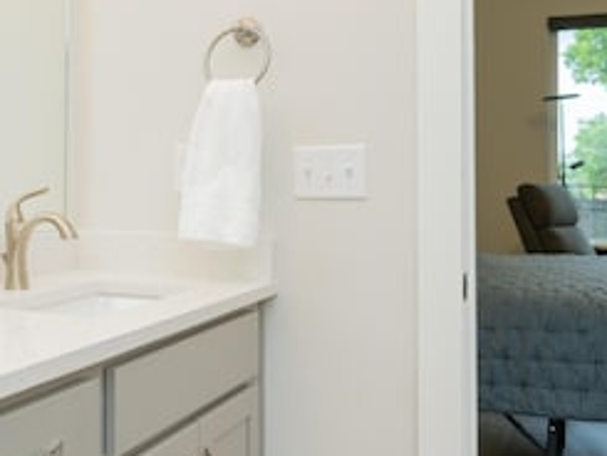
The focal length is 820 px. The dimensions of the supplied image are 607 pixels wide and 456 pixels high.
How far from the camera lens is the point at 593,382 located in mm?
2975

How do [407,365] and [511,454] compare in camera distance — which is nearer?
[407,365]

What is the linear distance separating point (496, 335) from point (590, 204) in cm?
339

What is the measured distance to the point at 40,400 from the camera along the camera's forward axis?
1129 mm

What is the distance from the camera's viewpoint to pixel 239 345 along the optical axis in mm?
1788

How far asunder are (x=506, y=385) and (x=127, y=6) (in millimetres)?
1830

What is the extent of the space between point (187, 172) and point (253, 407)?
540 mm

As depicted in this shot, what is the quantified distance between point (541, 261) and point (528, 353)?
916 mm

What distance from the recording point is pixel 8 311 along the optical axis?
58.5 inches

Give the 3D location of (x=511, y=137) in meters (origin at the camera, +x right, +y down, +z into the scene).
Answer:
(1.41, -0.65, 6.16)

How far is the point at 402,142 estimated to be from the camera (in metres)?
1.82

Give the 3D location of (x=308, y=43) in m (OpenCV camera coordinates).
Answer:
(0.01, -0.42, 1.88)

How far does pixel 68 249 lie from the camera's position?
6.77 feet

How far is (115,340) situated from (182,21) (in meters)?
0.98

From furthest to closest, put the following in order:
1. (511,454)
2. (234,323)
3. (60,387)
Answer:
(511,454), (234,323), (60,387)

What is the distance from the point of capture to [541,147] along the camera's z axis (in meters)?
6.11

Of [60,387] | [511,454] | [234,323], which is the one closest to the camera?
[60,387]

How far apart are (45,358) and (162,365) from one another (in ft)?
1.16

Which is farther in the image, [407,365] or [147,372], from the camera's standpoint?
[407,365]

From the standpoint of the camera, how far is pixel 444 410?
1812 millimetres

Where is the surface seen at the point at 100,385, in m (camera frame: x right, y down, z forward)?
(-0.32, 0.24, 1.27)

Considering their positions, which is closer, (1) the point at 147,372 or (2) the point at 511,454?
(1) the point at 147,372

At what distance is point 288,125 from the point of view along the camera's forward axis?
1902 mm
